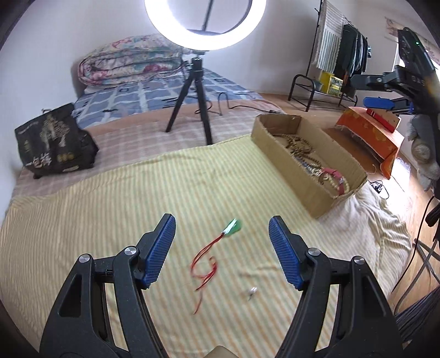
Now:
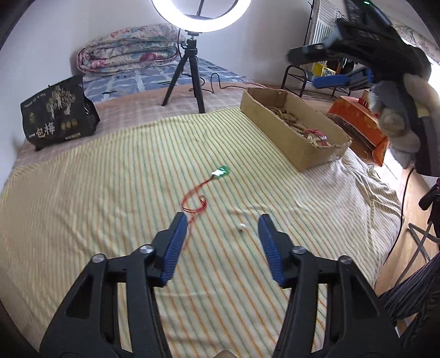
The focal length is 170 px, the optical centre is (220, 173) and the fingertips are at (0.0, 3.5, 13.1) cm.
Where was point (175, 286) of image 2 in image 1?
[188, 345]
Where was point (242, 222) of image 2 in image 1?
[253, 285]
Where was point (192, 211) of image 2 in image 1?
[203, 277]
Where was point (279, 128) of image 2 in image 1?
[295, 169]
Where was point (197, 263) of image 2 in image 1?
[208, 326]
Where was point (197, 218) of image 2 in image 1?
[208, 283]
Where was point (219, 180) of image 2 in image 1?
[230, 237]
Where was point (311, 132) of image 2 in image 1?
[329, 173]
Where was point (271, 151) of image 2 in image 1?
[284, 195]
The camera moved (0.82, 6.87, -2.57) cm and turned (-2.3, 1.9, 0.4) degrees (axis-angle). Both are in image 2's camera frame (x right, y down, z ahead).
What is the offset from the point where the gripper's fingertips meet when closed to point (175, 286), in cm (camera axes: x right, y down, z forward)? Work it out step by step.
In image 1: (188, 345)
Lens distortion: too large to triangulate
Depth ≈ 14.4 cm
Right of the camera ≈ -4.7 cm
Down from the camera ≈ 11.8 cm
From the fingertips = (right, down, depth) − fingertips = (-4.7, 11.8, 14.4) − (0.0, 3.5, 13.1) = (-4.7, 8.3, 1.3) cm
Between the fingers? no
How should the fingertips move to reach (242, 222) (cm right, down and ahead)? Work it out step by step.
In image 1: (253, 285)
Lens distortion: too large to triangulate
Depth ≈ 20.9 cm
Right of the camera ≈ 2.8 cm
Down from the camera ≈ 6.3 cm
From the fingertips = (right, down, depth) − fingertips = (2.8, 6.3, 20.9) − (0.0, 3.5, 13.1) = (2.8, 2.8, 7.8) cm
Between the fingers? no
